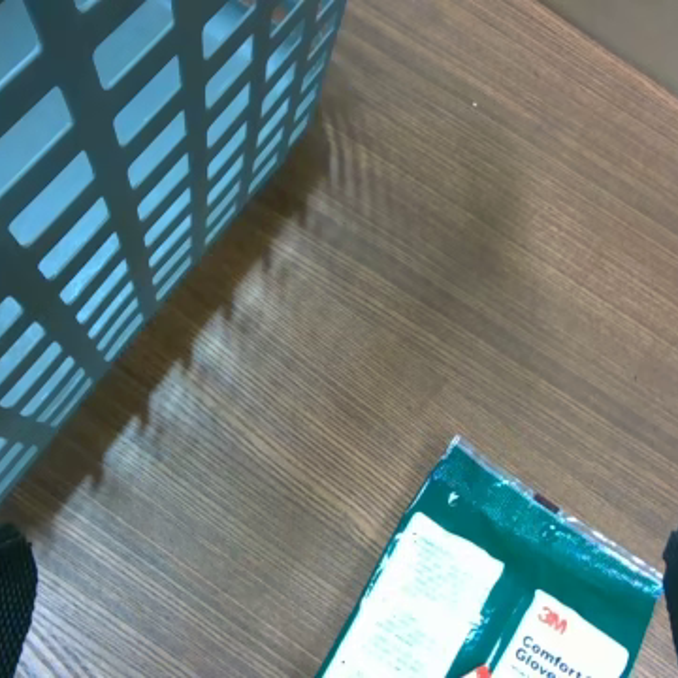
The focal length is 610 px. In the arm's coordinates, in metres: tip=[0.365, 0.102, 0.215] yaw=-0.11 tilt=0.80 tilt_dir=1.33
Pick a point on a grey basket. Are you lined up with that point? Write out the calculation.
Grey basket: pixel (19, 149)
Where the gripper would land if lowered straight down: (290, 553)
Gap right in the picture ≈ -0.069 m
Gap up in the picture ≈ 0.081 m
Picture right, in the arm's axes = (cos(yaw), sin(yaw)) = (cos(-0.11), sin(-0.11)) = (0.994, -0.110)
Picture up, in the arm's axes = (-sin(yaw), cos(yaw)) = (0.110, 0.994)
Move = gap right * picture right + gap up * picture up = -0.069 * (0.994, -0.110) + 0.081 * (0.110, 0.994) = (-0.060, 0.088) m
Goal = tip + move = (0.365, 0.102) + (-0.060, 0.088) = (0.305, 0.190) m
Distance to move = sqrt((-0.060)^2 + 0.088^2) = 0.107 m
Lined up (within 0.02 m)? 0.107 >= 0.02, so no
